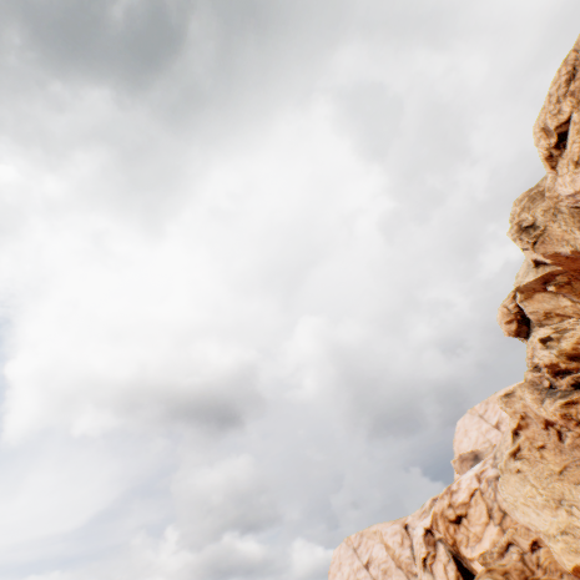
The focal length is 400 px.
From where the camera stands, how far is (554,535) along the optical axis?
3895 cm

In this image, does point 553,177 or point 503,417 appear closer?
point 553,177

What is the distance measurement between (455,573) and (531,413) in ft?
120

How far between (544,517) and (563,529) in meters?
1.80

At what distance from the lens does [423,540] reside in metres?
68.0

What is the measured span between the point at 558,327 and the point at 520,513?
75.4 ft

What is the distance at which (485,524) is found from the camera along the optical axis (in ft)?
189

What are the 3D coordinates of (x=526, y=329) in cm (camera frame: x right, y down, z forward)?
(1841, 296, 3431)

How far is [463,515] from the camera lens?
60378mm

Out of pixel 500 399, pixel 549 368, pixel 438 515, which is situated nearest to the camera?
pixel 549 368

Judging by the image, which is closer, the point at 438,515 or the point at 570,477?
the point at 570,477

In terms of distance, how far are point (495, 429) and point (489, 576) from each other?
4067cm

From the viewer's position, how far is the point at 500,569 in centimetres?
4691

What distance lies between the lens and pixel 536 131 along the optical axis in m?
19.9

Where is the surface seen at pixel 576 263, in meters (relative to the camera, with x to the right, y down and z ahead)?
(15.60, -1.61, 24.04)

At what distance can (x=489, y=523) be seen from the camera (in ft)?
187

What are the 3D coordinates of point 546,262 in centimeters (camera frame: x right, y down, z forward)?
(1470, -176, 2514)

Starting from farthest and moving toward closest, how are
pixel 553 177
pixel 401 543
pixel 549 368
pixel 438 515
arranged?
pixel 401 543, pixel 438 515, pixel 549 368, pixel 553 177

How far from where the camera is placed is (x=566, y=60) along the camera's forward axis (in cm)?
1651

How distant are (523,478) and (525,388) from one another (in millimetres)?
10293

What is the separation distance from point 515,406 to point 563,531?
34.7 ft

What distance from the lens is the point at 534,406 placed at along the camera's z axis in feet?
120

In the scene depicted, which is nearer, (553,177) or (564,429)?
(553,177)
